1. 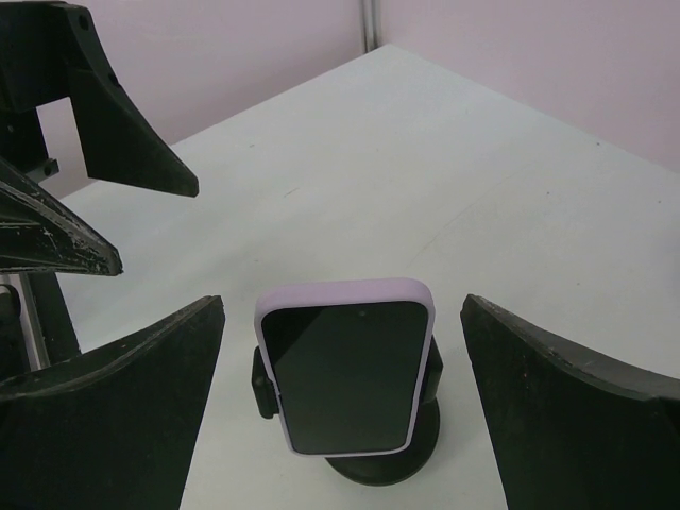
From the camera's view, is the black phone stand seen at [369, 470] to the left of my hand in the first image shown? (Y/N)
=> N.
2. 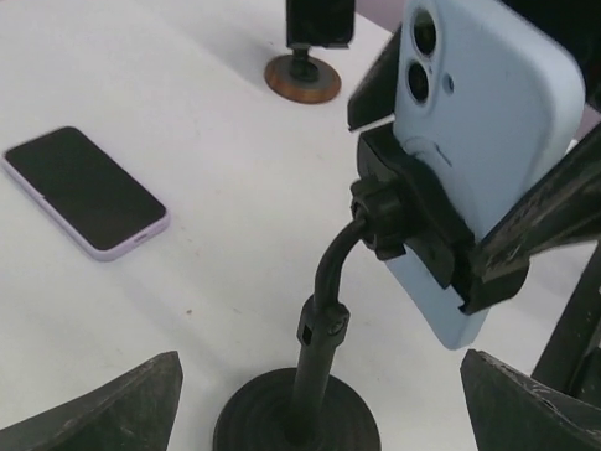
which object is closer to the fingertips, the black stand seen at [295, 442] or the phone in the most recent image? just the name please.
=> The black stand.
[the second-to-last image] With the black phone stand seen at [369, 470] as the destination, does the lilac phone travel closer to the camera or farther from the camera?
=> Farther.
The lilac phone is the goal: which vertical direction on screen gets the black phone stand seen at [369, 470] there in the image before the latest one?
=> Up.
